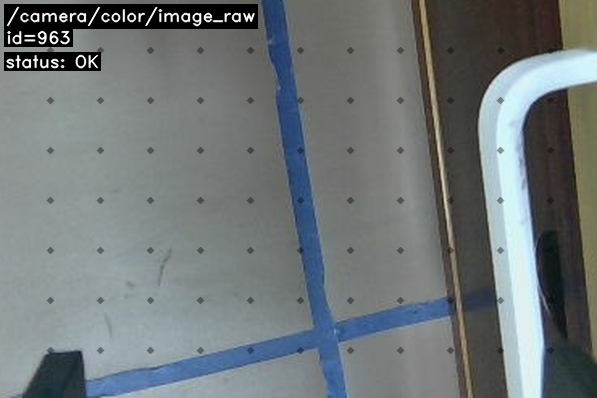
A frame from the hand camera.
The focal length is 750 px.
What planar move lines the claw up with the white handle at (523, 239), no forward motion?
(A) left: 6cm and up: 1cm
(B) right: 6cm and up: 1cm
(B) right: 6cm and up: 1cm
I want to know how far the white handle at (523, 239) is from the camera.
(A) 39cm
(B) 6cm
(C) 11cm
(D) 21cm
(D) 21cm
